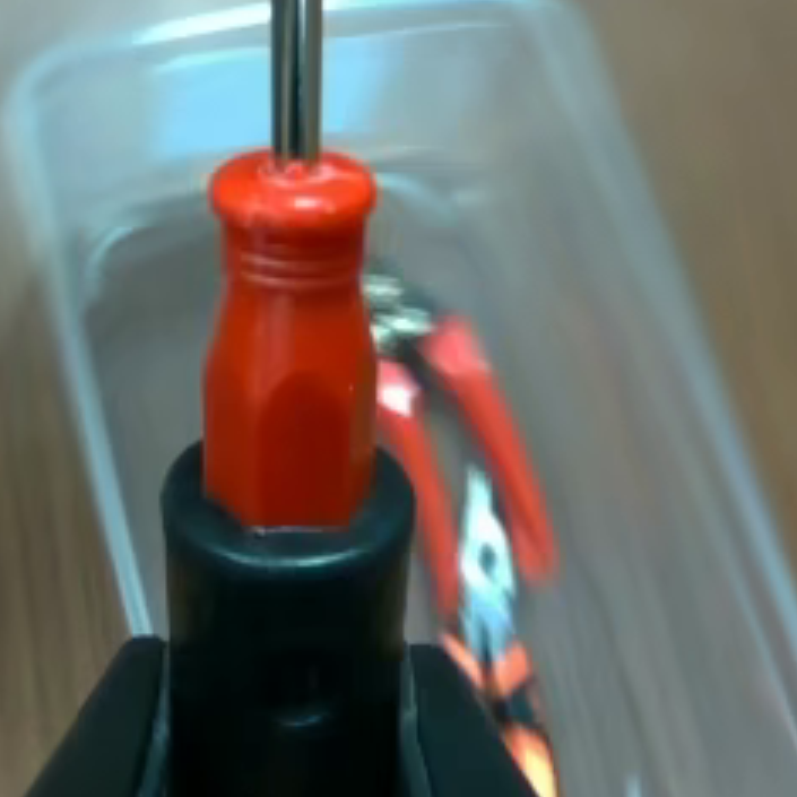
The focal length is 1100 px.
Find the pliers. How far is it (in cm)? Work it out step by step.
Position in the image: (486, 551)
Edges: (409, 286), (558, 794)
Apparent span = √((558 - 409)² + (794 - 286)²) = 529 px
True span ≈ 18.3 cm
Distance from the camera = focal length · true span / apparent span = 1100 · 18.3 / 529 = 38.1 cm
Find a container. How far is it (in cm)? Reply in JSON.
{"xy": [713, 785], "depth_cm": 38.7}
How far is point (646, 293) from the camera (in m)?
0.440
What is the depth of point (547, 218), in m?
0.440
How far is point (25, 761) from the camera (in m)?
0.342
